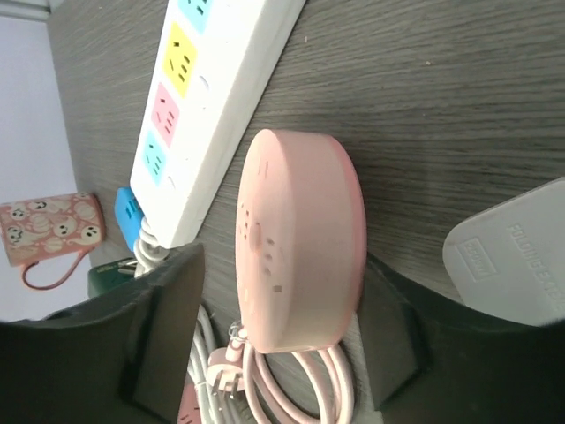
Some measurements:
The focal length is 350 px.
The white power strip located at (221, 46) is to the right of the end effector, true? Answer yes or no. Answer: no
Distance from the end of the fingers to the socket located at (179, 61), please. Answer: 13.9cm in a straight line.
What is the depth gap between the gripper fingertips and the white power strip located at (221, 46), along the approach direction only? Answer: 9.8cm more.
